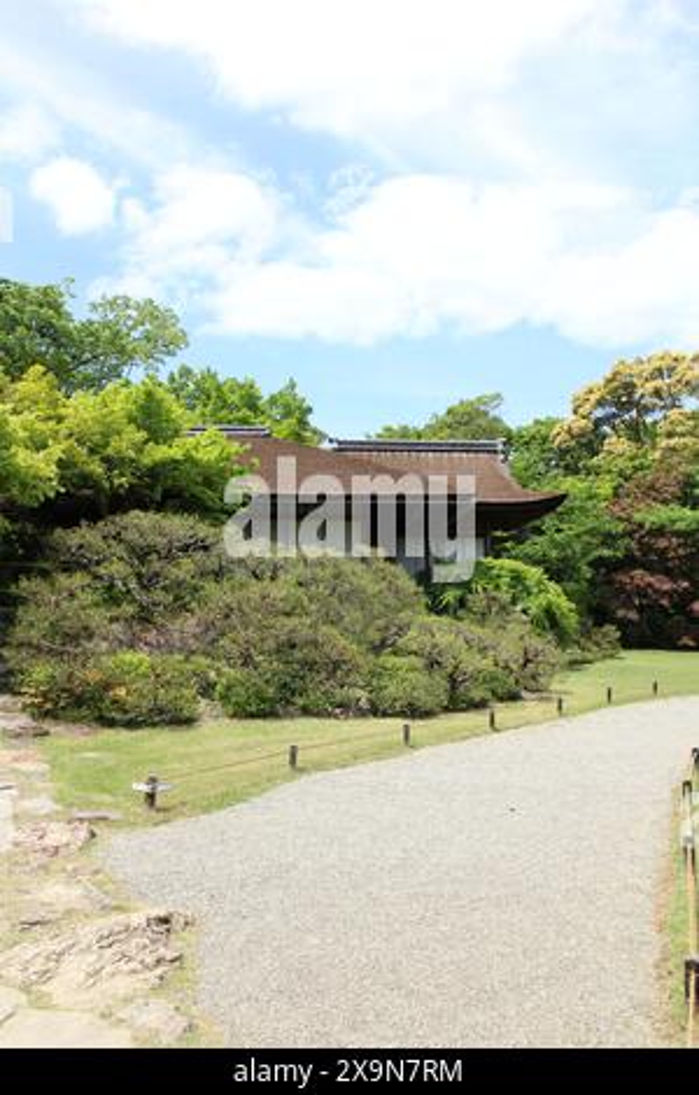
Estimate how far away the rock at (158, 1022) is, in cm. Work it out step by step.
Edges: (121, 1022), (189, 1022)
True span ≈ 29.7 cm
Apparent span = 189 - 121 = 68 px
Focal length ≈ 900 px
Depth = focal length * true span / apparent span = 900 * 29.7 / 68 = 393.1 cm
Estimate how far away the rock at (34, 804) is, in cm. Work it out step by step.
Edges: (16, 806), (56, 806)
True span ≈ 33.1 cm
Apparent span = 56 - 16 = 40 px
Depth = focal length * true span / apparent span = 900 * 33.1 / 40 = 744.8 cm
